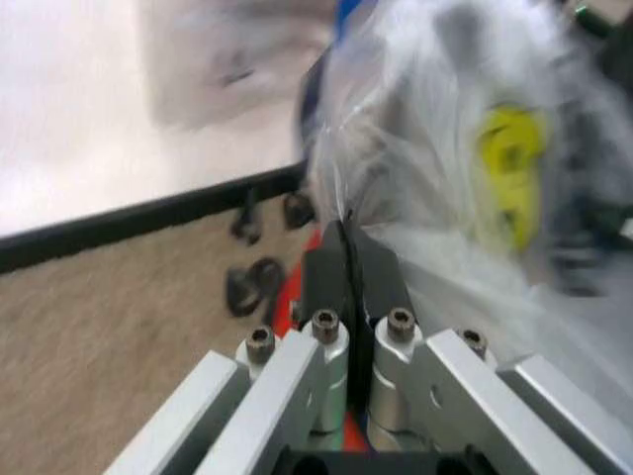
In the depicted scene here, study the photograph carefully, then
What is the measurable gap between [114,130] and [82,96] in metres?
0.04

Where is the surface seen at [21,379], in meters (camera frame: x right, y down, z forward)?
(-0.354, 0.126, 0.388)

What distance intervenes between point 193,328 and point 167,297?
5.3 centimetres

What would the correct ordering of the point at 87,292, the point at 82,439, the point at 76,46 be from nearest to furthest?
the point at 76,46, the point at 82,439, the point at 87,292

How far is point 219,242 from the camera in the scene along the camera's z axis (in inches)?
21.16

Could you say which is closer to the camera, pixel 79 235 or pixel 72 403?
pixel 72 403

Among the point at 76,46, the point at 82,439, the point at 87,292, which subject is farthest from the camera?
the point at 87,292

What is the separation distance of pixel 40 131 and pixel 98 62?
0.09 m

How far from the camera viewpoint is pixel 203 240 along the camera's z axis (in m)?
0.53

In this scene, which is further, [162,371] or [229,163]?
[229,163]

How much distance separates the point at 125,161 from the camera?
1.382 feet

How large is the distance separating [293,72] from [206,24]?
0.415 ft

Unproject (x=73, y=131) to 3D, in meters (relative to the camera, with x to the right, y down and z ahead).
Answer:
(-0.274, -0.094, 0.365)

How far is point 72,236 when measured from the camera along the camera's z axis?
45.0 centimetres

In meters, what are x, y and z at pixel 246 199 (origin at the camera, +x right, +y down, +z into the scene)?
(-0.116, -0.054, 0.561)

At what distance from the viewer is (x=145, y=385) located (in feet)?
1.37

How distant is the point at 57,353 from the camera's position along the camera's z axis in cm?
40.9

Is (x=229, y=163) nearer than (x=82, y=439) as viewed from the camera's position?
No

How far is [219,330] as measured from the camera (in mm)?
475

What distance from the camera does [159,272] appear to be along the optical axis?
49.0 cm

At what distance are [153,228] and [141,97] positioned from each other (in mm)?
181

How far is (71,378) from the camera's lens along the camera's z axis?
1.314 feet

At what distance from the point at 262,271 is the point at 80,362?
10.28 inches
